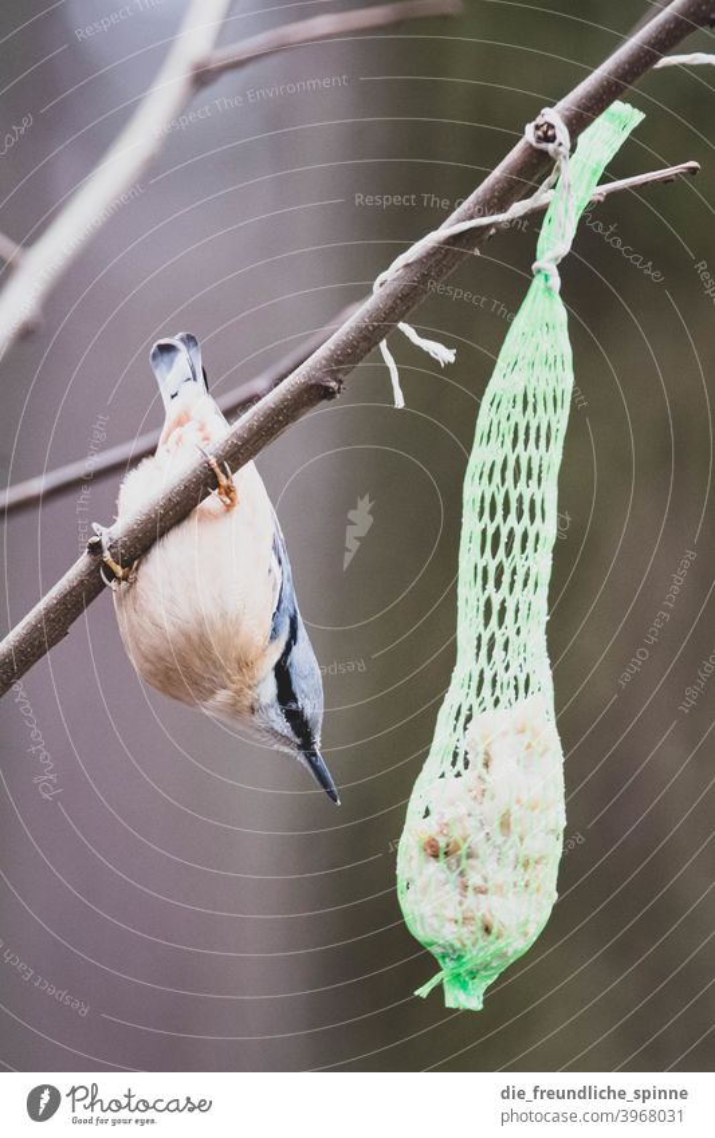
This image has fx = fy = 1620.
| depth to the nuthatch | 17.5in. |
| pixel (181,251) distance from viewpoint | 19.5in. |
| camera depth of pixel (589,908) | 20.9in. |
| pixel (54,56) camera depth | 19.5in. |
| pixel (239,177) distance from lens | 19.5in. |
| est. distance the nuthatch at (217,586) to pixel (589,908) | 7.1in. |
